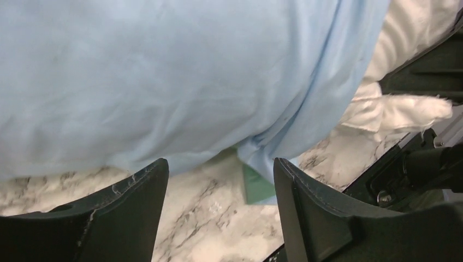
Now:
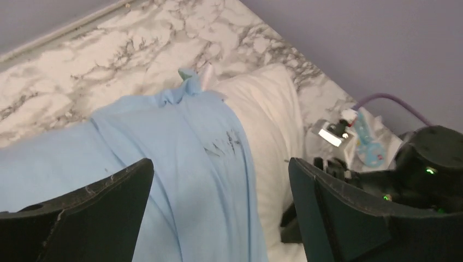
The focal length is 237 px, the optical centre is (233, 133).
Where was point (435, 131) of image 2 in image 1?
moved
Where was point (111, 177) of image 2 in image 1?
on the gripper
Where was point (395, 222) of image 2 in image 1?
on the gripper
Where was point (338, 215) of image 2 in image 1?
on the gripper
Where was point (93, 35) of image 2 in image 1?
out of view
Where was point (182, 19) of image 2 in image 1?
out of view
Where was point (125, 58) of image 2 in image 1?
out of view
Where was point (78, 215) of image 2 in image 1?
on the gripper
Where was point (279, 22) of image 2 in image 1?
out of view
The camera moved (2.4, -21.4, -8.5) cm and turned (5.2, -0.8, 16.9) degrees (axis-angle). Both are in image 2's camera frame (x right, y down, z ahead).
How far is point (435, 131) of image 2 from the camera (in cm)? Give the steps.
Same point in image 1: it moved, so can't triangulate
Depth ≈ 26.3 cm
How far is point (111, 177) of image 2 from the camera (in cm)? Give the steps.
Same point in image 1: it moves with the camera, so can't triangulate
Depth ≈ 10.7 cm
